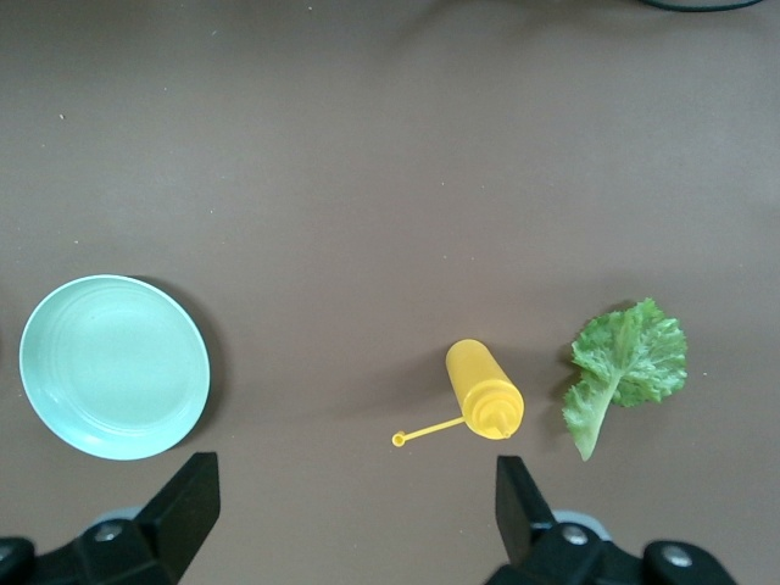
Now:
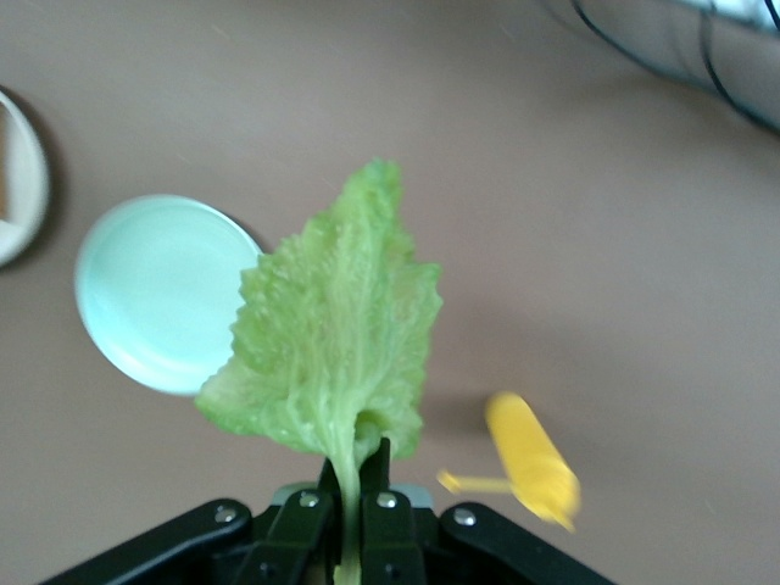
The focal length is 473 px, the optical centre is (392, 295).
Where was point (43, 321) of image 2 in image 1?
[13, 437]
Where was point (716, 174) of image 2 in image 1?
[563, 52]
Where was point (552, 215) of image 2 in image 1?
[425, 154]
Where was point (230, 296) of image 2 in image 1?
[165, 348]
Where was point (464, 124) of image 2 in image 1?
[308, 106]
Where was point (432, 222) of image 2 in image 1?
[317, 207]
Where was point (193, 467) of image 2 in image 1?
hidden
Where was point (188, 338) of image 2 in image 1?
[144, 402]
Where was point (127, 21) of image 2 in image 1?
out of view
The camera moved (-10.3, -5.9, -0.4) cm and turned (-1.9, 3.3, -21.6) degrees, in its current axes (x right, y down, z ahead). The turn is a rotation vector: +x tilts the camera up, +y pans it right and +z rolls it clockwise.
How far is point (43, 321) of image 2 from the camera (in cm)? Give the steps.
In image 1: (13, 437)
Lens distortion: small
Corrected for the turn = (13, 437) rotated by (1.9, -3.3, 21.6) degrees = (-56, 266)
Disparity in x = -56 − 43 = -99 px
Pixels from centre = -56 − 392 = -448 px
Depth = (focal length × move right − pixels from centre × move ahead) ÷ disparity = (473 × (-10.3) − (-448) × (-0.4)) ÷ (-99) = (-4871.9 − 179.2) ÷ (-99) = -5051.1 ÷ (-99) = 51.0 cm
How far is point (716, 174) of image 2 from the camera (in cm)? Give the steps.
In image 1: (563, 52)
Lens distortion: small
Corrected for the turn = (563, 52) rotated by (1.9, -3.3, 21.6) degrees = (615, 113)
Disparity in x = 615 − 716 = -101 px
Pixels from centre = 615 − 392 = 223 px
Depth = (focal length × move right − pixels from centre × move ahead) ÷ disparity = (473 × (-10.3) − 223 × (-0.4)) ÷ (-101) = (-4871.9 − (-89.2)) ÷ (-101) = -4782.7 ÷ (-101) = 47.4 cm
